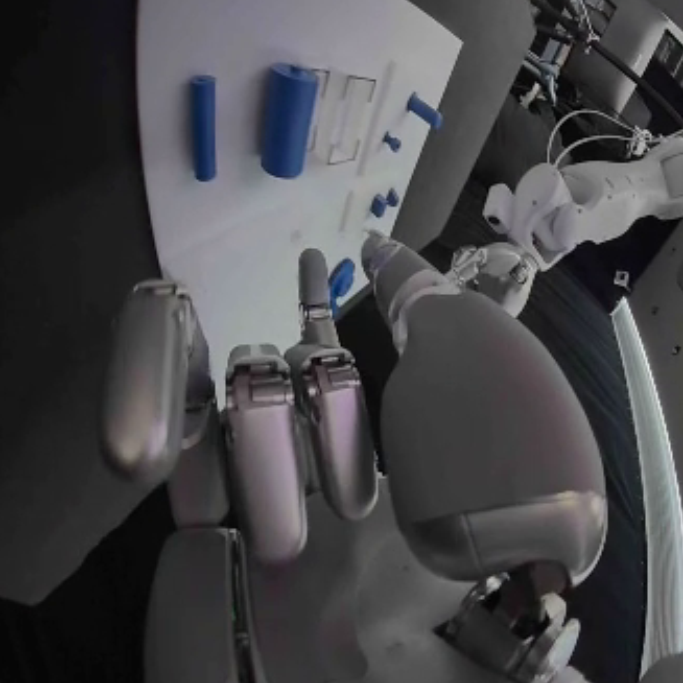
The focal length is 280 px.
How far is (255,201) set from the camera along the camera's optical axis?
0.21 metres

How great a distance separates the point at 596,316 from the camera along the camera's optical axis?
1834mm

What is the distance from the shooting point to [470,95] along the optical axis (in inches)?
15.86

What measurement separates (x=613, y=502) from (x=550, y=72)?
1777 millimetres

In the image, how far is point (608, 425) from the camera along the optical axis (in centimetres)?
113.4

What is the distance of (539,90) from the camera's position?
1.09m

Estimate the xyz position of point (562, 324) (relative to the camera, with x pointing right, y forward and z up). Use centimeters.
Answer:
(150.3, 153.1, 7.1)

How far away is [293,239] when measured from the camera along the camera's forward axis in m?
0.28

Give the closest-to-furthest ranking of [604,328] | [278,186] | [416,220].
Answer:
[278,186] → [416,220] → [604,328]

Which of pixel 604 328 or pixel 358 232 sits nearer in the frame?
pixel 358 232

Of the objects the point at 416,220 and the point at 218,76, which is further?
the point at 416,220

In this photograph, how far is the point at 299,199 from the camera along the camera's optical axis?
25.5cm

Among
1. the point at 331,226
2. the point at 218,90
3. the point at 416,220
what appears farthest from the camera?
the point at 416,220

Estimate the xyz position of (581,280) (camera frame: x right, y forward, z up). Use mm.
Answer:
(2439, 2159, 470)

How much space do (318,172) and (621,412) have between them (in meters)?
2.15

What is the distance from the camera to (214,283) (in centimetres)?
22.7

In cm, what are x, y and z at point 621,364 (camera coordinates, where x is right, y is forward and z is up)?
(227.2, 156.5, -20.2)

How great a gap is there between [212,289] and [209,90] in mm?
134

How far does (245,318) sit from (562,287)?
251.5cm

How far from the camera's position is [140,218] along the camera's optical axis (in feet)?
0.49

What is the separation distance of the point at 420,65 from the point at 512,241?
233 millimetres

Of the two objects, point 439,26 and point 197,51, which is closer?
point 197,51

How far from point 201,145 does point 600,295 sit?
3439 mm
